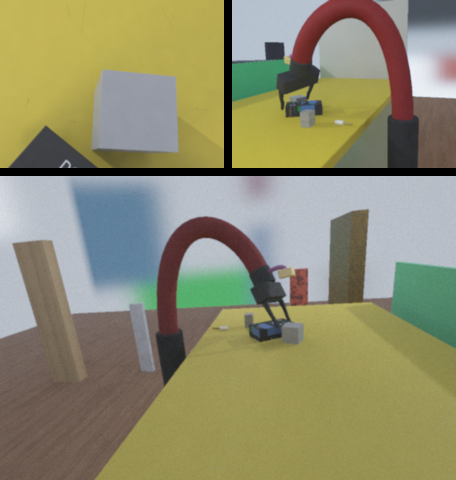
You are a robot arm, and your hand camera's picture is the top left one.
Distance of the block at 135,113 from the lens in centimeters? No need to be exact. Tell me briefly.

Its depth is about 13 centimeters.

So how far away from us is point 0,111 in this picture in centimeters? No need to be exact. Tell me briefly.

It's 16 centimeters away.

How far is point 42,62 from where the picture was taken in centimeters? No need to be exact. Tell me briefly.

18 centimeters from the camera.

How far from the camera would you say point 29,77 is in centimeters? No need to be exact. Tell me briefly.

Approximately 18 centimeters.

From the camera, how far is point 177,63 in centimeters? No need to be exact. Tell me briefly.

It's about 20 centimeters away.

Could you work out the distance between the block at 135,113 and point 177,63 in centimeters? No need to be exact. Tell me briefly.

~9 centimeters

